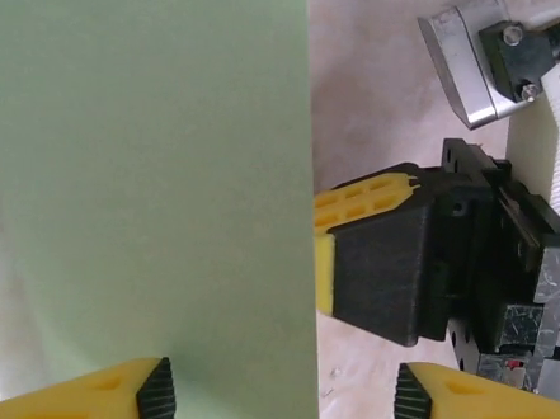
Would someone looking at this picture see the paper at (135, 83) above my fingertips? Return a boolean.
true

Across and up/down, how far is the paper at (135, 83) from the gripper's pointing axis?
left: 1.0 in, up: 2.1 in

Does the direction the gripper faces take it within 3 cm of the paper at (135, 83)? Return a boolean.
false

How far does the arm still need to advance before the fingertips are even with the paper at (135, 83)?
0.7 in

